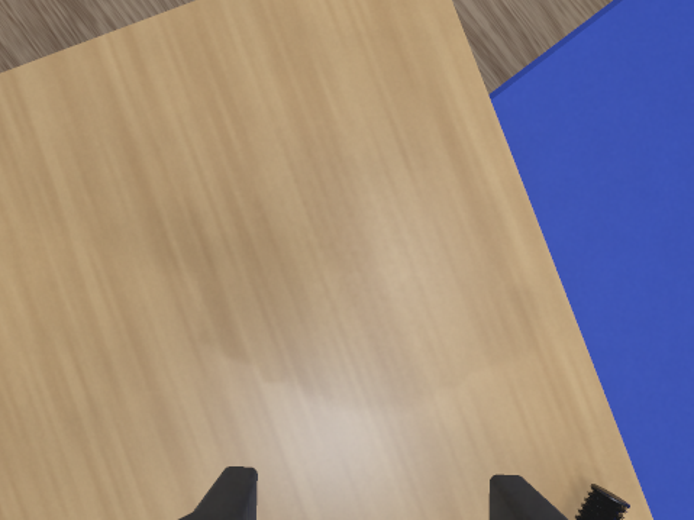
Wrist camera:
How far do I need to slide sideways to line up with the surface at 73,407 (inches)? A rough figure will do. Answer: left: 3 inches
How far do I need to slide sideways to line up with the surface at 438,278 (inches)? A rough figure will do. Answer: right: 1 inch
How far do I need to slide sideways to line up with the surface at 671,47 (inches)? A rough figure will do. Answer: right: 4 inches
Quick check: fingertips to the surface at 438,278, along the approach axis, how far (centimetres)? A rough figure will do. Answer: 8 centimetres
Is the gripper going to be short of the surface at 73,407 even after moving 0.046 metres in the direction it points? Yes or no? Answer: yes
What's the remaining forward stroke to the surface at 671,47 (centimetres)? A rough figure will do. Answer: 8 centimetres
